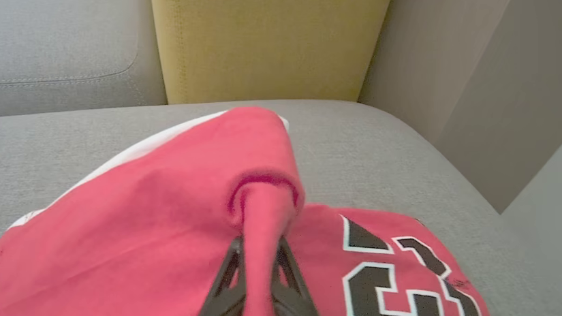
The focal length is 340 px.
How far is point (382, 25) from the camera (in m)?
0.48
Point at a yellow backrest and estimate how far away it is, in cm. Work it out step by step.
Pixel: (266, 19)
Edge pixels: (154, 23), (383, 23)
Size in pixels = 383 - 154 = 229 px
Actual size ≈ 30.9 cm
Depth = focal length * actual size / size in pixels = 340 * 30.9 / 229 = 45.9 cm
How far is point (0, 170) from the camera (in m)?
0.27
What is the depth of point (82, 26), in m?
0.55
